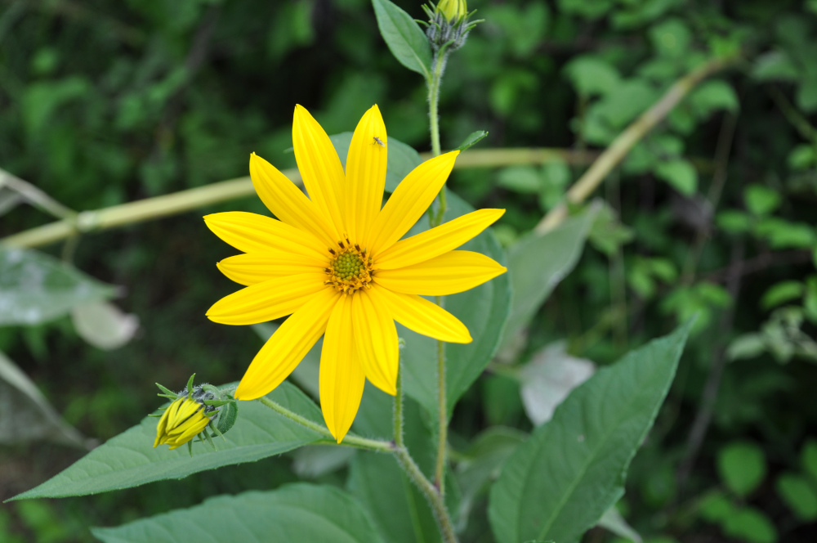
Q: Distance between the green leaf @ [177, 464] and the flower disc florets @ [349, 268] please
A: 6.9 cm.
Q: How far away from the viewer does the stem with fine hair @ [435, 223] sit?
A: 23.1 cm.
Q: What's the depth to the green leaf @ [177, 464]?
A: 20.2 cm.
